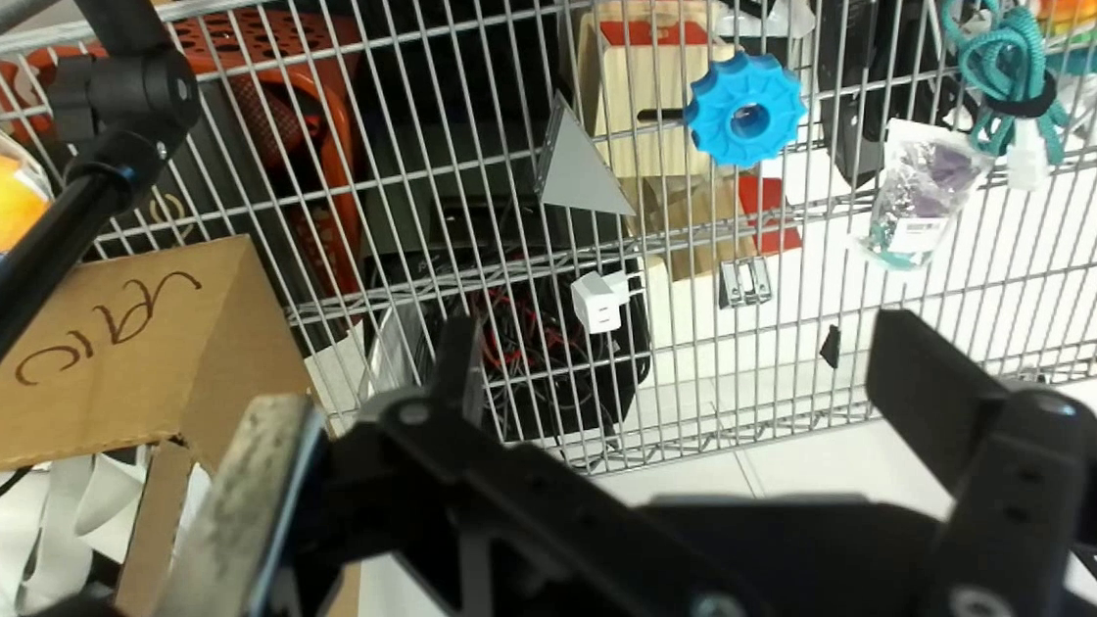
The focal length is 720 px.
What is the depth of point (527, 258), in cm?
64.2
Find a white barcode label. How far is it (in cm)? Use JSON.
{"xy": [916, 236], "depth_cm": 61.2}
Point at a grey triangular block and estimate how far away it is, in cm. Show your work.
Location: (576, 184)
Edges: (537, 189), (597, 153)
Apparent size = √((597 - 537)² + (189 - 153)²) = 70 px
Actual size ≈ 5.1 cm
Depth = focal length × actual size / apparent size = 720 × 5.1 / 70 = 52.5 cm
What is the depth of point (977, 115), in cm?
58.2
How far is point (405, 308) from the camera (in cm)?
73.1
